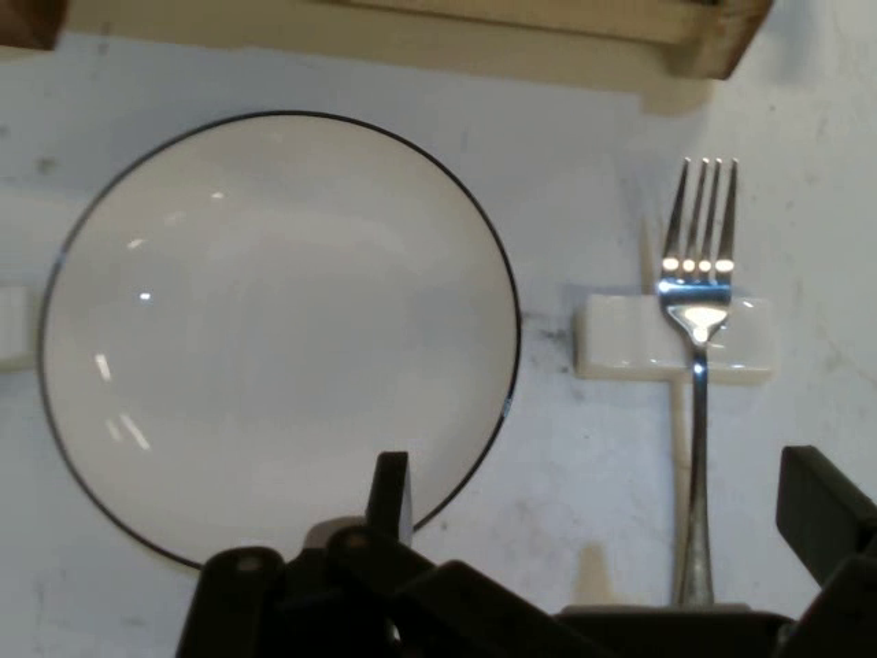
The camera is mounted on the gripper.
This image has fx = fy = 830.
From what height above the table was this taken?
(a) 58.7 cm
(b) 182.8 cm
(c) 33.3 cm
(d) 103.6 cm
(c) 33.3 cm
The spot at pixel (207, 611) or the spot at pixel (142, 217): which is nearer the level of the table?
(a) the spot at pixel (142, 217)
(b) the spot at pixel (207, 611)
(a) the spot at pixel (142, 217)
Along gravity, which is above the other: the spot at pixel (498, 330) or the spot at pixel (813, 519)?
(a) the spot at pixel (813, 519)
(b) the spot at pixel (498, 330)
(a) the spot at pixel (813, 519)
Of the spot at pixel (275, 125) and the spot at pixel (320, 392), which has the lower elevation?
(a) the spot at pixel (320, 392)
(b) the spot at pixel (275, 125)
(a) the spot at pixel (320, 392)
